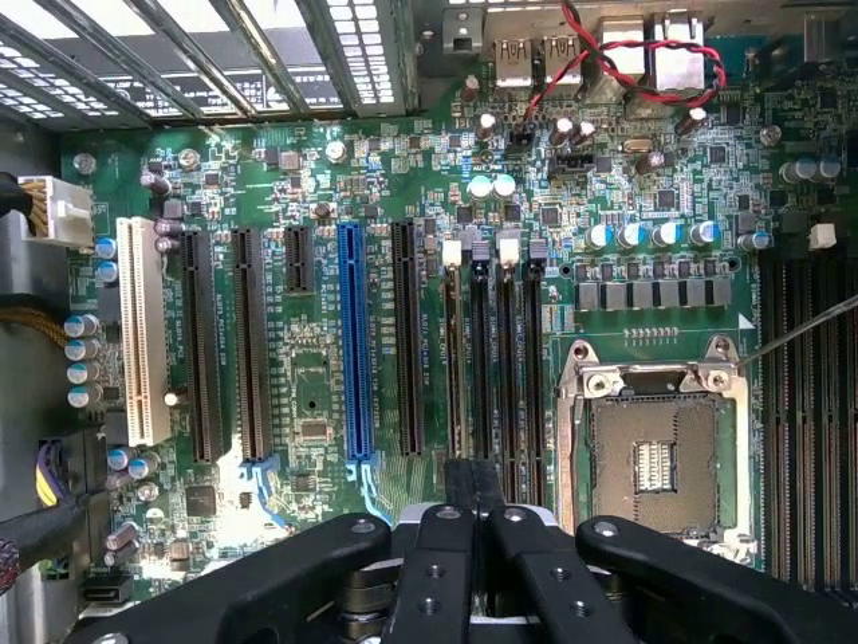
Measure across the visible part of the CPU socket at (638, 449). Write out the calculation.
Real size ~ 7.7 cm
Endpoints: (557, 452), (748, 446)
Size in the image = sqrt((748 - 557)**2 + (452 - 446)**2) = 191 px
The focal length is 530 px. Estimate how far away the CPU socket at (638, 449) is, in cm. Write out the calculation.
Distance = focal length * real size / size in the image = 530 * 7.7 / 191 = 21.4 cm
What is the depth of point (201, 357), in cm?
20.5
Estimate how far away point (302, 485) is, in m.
0.214
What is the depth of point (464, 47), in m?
0.183
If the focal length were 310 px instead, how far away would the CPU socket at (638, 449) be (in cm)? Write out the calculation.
Distance = focal length * real size / size in the image = 310 * 7.7 / 191 = 12.5 cm
